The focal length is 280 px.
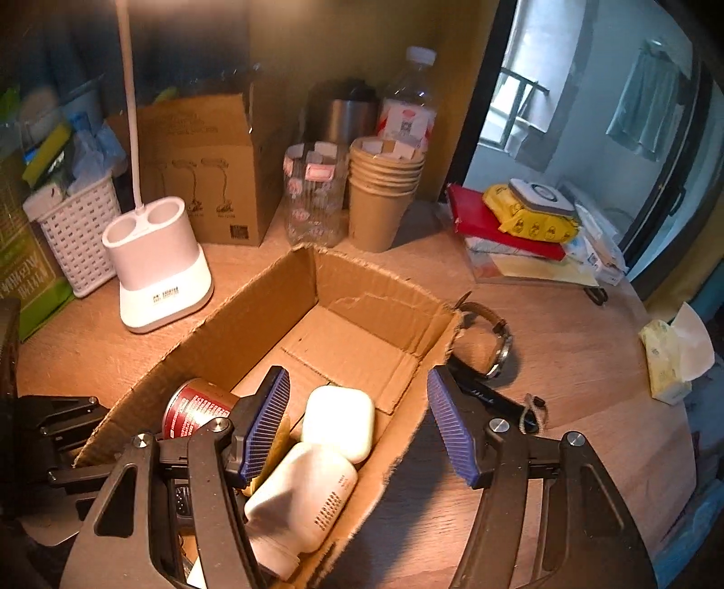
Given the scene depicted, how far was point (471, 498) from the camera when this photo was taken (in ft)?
0.502

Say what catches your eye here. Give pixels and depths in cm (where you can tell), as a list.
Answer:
- wristwatch (493, 345)
- patterned glass jar (312, 195)
- white bottle (299, 499): 10.2 cm
- lamp carton (204, 172): 22.2 cm
- torn cardboard box (281, 295): 20.2 cm
- red can (195, 408): 12.3 cm

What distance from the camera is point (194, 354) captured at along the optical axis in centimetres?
14.8

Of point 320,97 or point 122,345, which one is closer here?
point 122,345

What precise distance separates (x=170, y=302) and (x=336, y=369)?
6.48 inches

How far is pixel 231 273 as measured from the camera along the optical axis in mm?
266

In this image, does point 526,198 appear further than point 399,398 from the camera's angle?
Yes

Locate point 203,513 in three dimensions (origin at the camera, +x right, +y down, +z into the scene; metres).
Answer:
(-0.033, 0.047, 0.040)

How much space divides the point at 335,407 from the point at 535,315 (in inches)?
10.00

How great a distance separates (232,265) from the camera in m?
0.273

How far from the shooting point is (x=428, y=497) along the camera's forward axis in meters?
0.154

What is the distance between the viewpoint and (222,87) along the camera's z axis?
17.5 cm

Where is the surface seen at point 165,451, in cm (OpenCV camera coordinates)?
(-5.9, 4.8, 6.1)

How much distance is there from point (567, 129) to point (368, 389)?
238.1 cm

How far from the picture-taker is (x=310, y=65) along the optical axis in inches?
9.79

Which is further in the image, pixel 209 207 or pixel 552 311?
pixel 552 311

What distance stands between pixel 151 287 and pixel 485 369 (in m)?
0.327

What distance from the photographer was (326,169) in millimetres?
227
